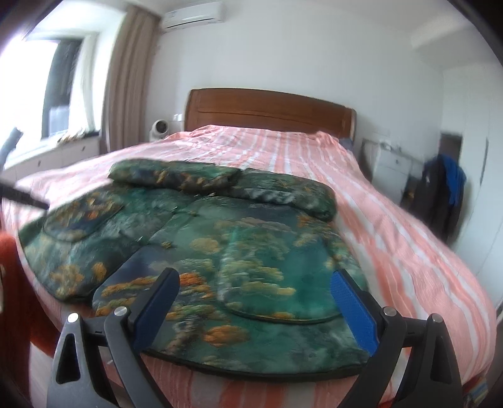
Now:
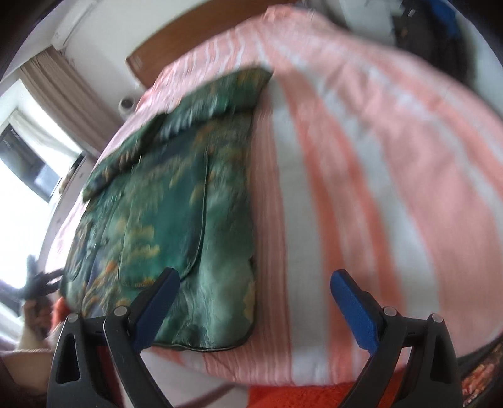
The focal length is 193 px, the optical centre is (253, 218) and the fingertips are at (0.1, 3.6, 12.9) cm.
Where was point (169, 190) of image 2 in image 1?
[294, 247]
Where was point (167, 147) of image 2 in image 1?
[257, 207]
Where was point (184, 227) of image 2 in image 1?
[325, 282]
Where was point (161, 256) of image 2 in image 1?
[300, 298]
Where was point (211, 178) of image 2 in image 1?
[338, 258]
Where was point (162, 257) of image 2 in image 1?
[301, 299]
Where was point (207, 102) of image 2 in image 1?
[308, 198]
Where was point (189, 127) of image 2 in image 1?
[283, 205]
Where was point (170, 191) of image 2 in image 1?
[296, 249]
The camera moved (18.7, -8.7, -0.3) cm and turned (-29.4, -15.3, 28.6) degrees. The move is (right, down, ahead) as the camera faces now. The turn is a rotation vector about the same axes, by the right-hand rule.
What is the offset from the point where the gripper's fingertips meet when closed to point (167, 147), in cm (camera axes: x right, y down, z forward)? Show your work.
Match in image 1: (257, 207)
Lens distortion: too large to triangulate
Estimated depth ≈ 28.5 cm
Right of the camera ≈ -14.3 cm
Down from the camera ≈ -12.0 cm
Offset = (right, down, depth) − fingertips = (-14.3, -12.0, 28.5) − (0.1, 3.6, 12.9) = (-14.4, -15.6, 15.6) cm
Between the fingers? no
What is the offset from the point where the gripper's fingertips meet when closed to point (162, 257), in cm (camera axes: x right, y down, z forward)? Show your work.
Match in image 1: (301, 299)
Lens distortion: too large to triangulate
Estimated depth ≈ 16.1 cm
Right of the camera ≈ -8.3 cm
Down from the camera ≈ 3.6 cm
Offset = (right, down, depth) − fingertips = (-8.3, 3.6, 16.1) − (0.1, 3.6, 12.9) = (-8.4, 0.0, 3.2) cm
Between the fingers? no
